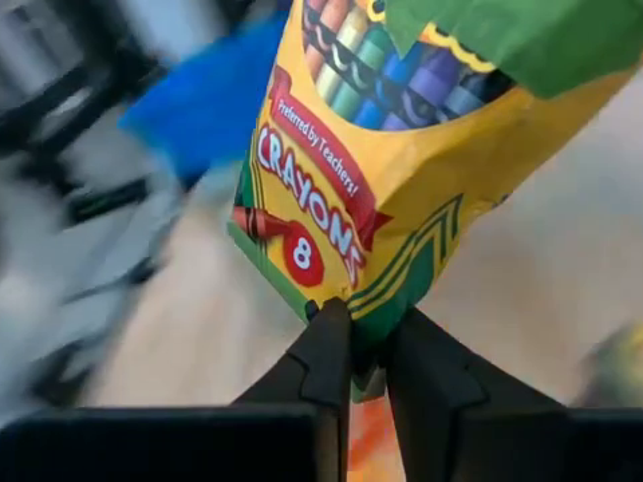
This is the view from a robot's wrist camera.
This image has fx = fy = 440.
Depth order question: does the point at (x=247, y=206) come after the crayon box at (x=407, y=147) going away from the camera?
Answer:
yes
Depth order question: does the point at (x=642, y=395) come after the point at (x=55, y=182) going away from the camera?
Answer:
no
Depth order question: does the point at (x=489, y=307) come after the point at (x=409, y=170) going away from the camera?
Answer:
yes
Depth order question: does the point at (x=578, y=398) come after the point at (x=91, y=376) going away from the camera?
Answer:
no
